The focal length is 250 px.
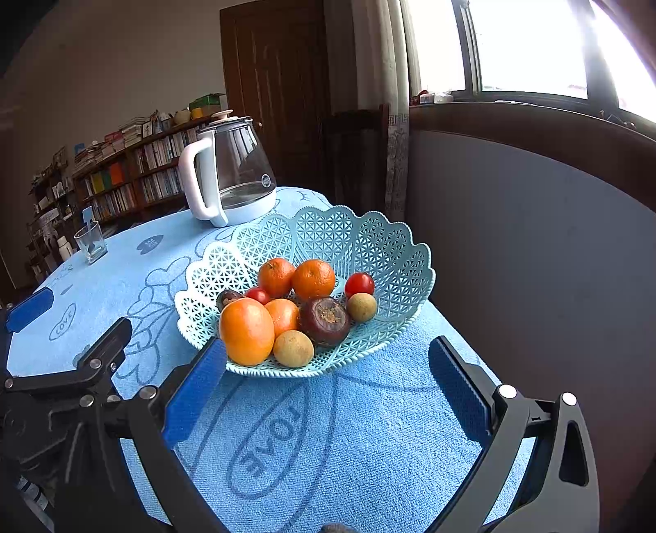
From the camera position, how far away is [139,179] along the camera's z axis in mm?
1558

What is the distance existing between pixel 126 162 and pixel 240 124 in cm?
195.5

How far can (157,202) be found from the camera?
1658 mm

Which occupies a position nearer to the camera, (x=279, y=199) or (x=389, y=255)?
(x=389, y=255)

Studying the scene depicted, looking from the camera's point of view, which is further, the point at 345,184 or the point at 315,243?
the point at 345,184

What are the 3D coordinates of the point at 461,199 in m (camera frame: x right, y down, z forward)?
(0.447, -0.227, 0.717)

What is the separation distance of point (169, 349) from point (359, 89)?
1.269 metres

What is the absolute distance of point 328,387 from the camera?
0.160 m

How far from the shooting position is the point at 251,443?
12.7 cm

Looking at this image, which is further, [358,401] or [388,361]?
[388,361]

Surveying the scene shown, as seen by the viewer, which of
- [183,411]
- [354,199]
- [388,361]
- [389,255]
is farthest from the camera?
[354,199]

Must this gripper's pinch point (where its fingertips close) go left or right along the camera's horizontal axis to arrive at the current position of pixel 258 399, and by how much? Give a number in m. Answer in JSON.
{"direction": "left", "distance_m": 0.048}

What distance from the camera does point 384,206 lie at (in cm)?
114.1

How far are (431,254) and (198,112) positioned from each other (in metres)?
1.733

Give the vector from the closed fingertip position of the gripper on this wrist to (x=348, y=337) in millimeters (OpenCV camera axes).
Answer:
(18, 19, 67)

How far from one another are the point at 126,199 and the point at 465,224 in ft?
7.867

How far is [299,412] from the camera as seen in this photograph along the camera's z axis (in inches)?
5.72

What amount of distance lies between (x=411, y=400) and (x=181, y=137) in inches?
80.35

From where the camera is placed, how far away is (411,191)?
1.089 metres

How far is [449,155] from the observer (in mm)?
725

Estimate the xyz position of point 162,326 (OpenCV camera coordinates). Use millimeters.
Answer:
(-171, 61, 221)

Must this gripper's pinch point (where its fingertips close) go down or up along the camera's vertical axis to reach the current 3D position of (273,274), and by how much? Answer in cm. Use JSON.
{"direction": "up", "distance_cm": 3.1}

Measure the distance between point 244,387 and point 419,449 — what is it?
0.127 metres

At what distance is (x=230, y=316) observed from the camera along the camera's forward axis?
15.0cm

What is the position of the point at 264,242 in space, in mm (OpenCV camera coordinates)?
(-69, -30, 281)

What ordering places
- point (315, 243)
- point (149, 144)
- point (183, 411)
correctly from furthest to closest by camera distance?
point (149, 144) > point (315, 243) > point (183, 411)

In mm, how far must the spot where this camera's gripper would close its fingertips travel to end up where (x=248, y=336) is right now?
51
